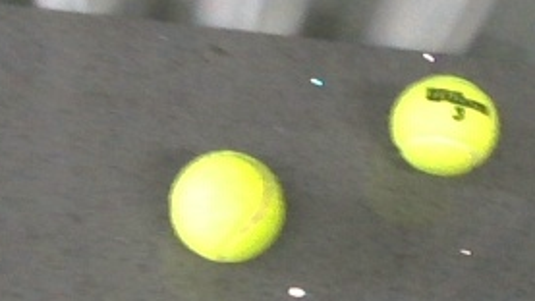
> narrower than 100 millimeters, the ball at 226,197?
Yes
